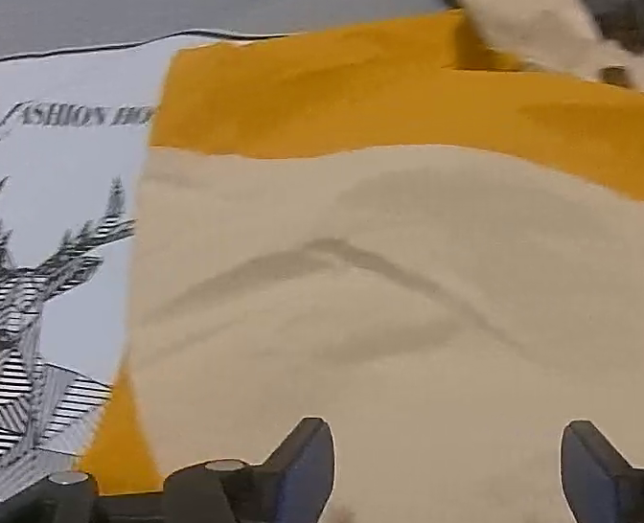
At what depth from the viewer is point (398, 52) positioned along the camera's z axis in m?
0.37

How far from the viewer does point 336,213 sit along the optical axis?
0.893ft

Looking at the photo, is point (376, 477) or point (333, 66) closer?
point (376, 477)

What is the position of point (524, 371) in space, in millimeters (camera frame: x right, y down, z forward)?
(72, 40, 247)

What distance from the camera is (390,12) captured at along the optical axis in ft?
1.42

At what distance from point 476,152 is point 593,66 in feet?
0.33

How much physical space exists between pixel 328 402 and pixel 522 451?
69mm

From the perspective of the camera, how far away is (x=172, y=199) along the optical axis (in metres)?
0.31

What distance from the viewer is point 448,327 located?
257 millimetres

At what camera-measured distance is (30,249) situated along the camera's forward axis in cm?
33.1

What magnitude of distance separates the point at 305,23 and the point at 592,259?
248 mm

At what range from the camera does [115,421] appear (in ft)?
0.79

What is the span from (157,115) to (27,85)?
0.462 ft

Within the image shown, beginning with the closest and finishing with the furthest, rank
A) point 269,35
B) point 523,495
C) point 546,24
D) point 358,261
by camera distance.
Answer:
point 523,495 < point 358,261 < point 546,24 < point 269,35

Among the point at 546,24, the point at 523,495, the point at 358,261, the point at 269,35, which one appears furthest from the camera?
the point at 269,35

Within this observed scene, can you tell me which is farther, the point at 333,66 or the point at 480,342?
the point at 333,66

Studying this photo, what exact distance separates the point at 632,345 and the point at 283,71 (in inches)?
7.86

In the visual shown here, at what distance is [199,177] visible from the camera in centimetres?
31.0

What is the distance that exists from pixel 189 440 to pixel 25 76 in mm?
297

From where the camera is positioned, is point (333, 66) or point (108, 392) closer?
point (108, 392)

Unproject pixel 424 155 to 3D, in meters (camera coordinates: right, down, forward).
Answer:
(0.040, -0.042, 0.279)

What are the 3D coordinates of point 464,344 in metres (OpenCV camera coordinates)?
(0.051, 0.030, 0.254)

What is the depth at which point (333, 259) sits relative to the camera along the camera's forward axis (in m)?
0.27
